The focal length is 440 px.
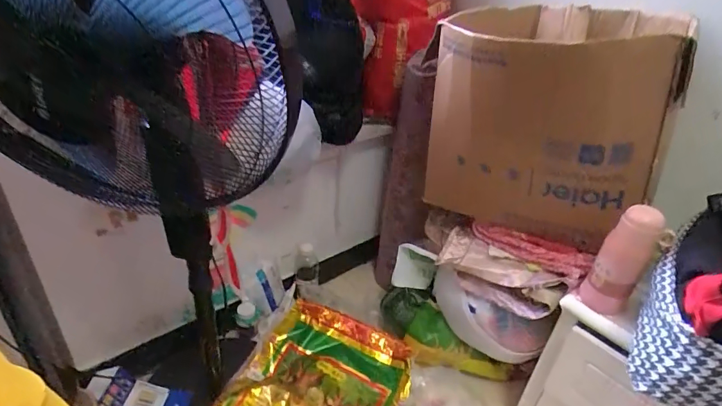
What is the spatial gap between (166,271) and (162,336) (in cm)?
18.6

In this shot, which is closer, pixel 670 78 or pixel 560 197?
pixel 670 78

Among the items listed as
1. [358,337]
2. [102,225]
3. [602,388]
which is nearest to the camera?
[602,388]

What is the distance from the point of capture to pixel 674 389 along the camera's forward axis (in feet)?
2.150

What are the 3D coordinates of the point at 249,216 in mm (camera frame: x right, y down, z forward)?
(-303, 37, 1187)

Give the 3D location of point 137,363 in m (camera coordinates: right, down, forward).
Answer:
(-0.570, 0.409, 1.116)

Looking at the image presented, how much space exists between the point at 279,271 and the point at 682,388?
3.482 feet

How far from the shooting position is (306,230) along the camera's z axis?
144.3 centimetres

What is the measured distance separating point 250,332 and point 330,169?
0.545 m

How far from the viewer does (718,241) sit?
2.586ft

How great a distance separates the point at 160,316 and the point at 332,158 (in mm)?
604

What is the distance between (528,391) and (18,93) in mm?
1188

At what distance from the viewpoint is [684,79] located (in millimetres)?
776

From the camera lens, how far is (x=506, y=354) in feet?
3.633

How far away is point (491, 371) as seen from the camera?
1.240 m

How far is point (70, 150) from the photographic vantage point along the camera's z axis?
24.49 inches

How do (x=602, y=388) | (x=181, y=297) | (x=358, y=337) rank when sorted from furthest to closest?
(x=358, y=337) > (x=181, y=297) > (x=602, y=388)

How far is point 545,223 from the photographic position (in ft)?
3.121

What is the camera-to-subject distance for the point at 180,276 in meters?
1.065

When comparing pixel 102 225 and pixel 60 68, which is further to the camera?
pixel 102 225

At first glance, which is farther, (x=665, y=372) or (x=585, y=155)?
(x=585, y=155)

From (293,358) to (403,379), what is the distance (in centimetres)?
29.5

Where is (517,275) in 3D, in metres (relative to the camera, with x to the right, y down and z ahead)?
(0.355, 0.165, 0.991)
